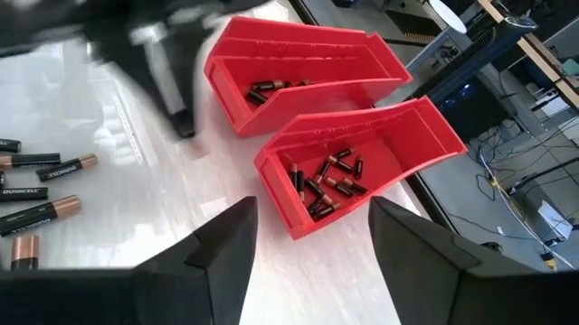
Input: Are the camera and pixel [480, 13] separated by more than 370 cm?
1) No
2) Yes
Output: 1
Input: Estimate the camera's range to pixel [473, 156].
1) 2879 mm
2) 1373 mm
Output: 1
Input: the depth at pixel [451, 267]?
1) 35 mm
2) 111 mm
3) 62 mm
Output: 3
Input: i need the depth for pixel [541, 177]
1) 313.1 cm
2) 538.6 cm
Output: 1
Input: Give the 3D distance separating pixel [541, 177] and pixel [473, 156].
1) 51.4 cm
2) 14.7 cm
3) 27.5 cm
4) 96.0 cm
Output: 4
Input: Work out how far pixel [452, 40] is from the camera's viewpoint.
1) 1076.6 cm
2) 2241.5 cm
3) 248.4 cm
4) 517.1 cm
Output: 3
